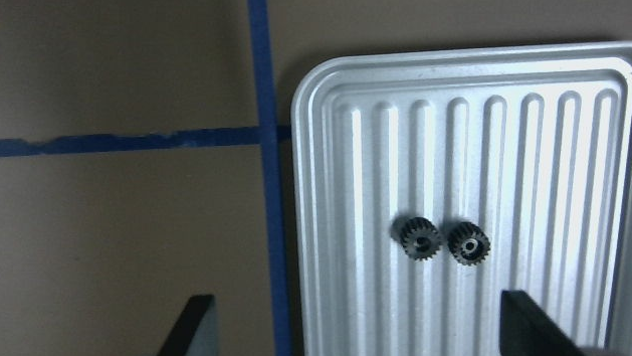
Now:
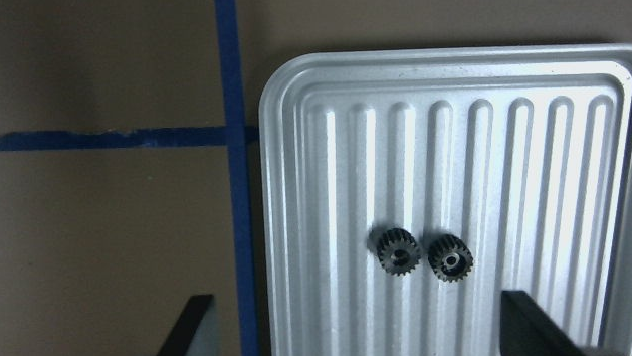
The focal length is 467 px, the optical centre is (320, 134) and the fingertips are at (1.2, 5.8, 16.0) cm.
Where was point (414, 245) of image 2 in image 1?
[435, 233]
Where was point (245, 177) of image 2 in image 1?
[277, 173]
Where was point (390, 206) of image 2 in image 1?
[412, 197]
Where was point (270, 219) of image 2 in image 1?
[301, 212]
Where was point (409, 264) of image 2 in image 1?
[431, 250]
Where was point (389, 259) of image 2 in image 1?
[412, 246]
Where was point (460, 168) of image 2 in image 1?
[477, 160]
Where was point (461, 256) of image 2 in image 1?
[479, 242]
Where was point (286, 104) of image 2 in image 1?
[315, 104]
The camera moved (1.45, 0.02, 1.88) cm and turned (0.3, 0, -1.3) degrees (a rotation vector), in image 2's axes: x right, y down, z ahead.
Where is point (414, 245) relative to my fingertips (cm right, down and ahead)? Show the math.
Match in image 1: (435, 233)
Lens distortion: small
Corrected for the turn = (435, 233) rotated by (-0.3, 0, 1.3) degrees = (433, 238)
Shift in x = 433 − 414 = 19 px
Pixels from centre = 433 − 320 = 113 px
Depth = (focal length × move right − pixels from centre × move ahead) ÷ shift = (467 × 1.45 − 113 × 1.88) ÷ 19 = (677.15 − 212.44) ÷ 19 = 464.71 ÷ 19 = 24.5 cm
Right of the camera = (x − centre x) × depth ÷ focal length = (414 − 320) × 24.5 ÷ 467 = 4.9 cm
Down from the camera = (y − centre y) × depth ÷ focal length = (245 − 134) × 24.5 ÷ 467 = 5.8 cm
Offset = (right, down, depth) − fingertips = (4.9, 5.8, 24.5) − (1.2, 5.8, 16.0) = (3.7, 0.0, 8.5) cm
Would closing now pinch that exact spot? no
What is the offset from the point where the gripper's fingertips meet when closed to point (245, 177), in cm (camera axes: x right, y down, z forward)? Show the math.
Match in image 1: (277, 173)
Lens distortion: small
Corrected for the turn = (277, 173) rotated by (-0.3, 0, 1.3) degrees = (276, 174)
Shift in x = 276 − 245 = 31 px
Pixels from centre = 276 − 320 = -44 px
Depth = (focal length × move right − pixels from centre × move ahead) ÷ shift = (467 × 1.45 − (-44) × 1.88) ÷ 31 = (677.15 − (-82.72)) ÷ 31 = 759.87 ÷ 31 = 24.5 cm
Right of the camera = (x − centre x) × depth ÷ focal length = (245 − 320) × 24.5 ÷ 467 = -3.9 cm
Down from the camera = (y − centre y) × depth ÷ focal length = (177 − 134) × 24.5 ÷ 467 = 2.3 cm
Offset = (right, down, depth) − fingertips = (-3.9, 2.3, 24.5) − (1.2, 5.8, 16.0) = (-5.1, -3.5, 8.5) cm
Would closing now pinch that exact spot? no
